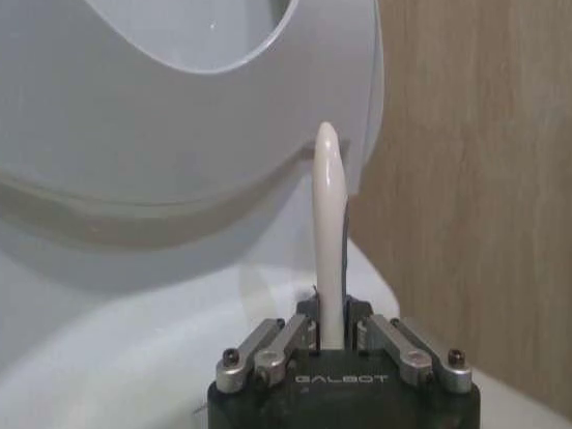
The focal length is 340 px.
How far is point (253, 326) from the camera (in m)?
0.263
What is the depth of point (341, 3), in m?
0.291
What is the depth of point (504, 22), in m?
0.496
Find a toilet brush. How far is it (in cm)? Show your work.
Position in the image: (330, 232)
Endpoints: (314, 236), (346, 235)
Apparent span = √((346 − 314)² + (236 − 235)²) = 32 px
Real span ≈ 1.9 cm
Depth = focal length × real span / apparent span = 340 × 1.9 / 32 = 20.2 cm
